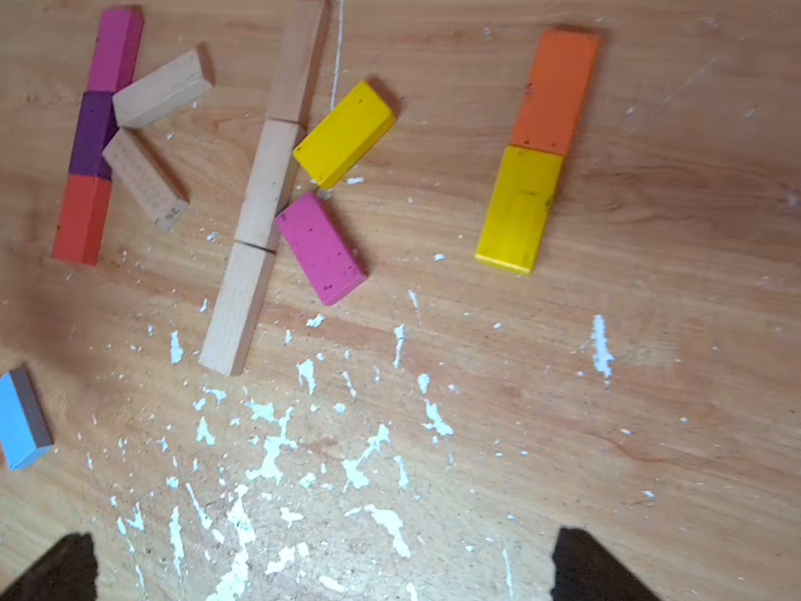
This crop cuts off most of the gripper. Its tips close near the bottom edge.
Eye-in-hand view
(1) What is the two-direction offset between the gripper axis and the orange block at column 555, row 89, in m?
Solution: right: 0.119 metres, up: 0.047 metres
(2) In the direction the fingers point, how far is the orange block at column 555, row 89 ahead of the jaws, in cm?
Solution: 21.8 centimetres
